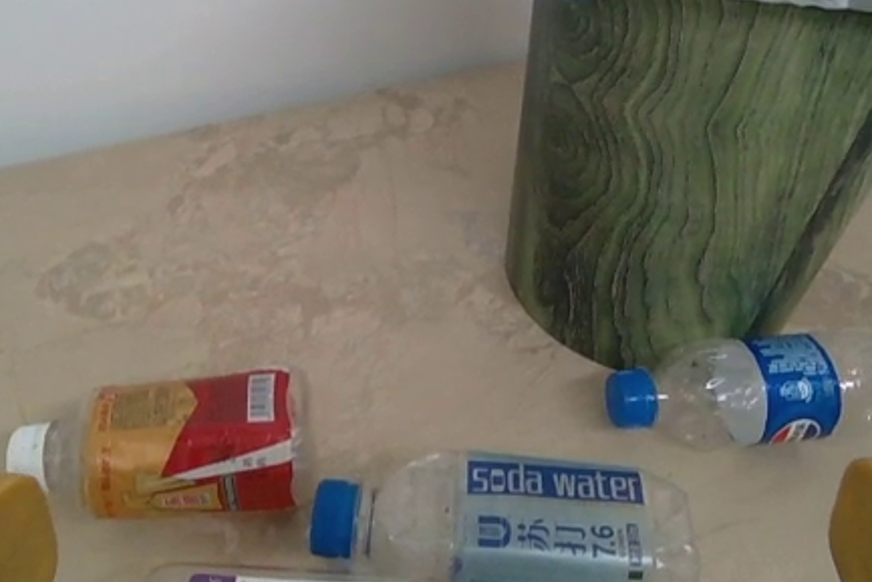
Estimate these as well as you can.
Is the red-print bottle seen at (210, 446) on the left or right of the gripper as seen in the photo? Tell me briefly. Left, no doubt.
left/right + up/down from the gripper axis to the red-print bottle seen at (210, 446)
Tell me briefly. You'd move 3.8 inches left and 6.5 inches down.
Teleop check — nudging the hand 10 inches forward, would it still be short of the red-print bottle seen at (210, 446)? No
